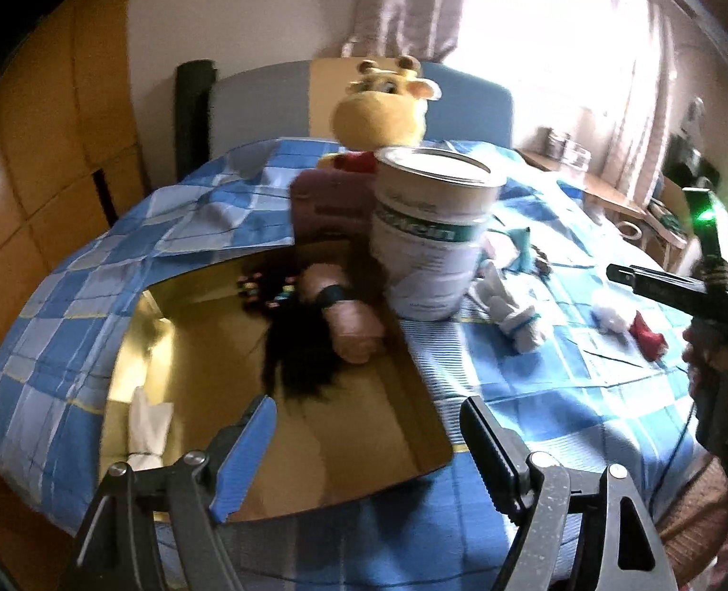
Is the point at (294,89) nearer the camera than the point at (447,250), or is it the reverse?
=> point at (447,250)
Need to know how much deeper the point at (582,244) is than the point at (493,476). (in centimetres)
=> 43.7
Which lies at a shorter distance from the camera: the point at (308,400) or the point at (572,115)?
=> point at (308,400)
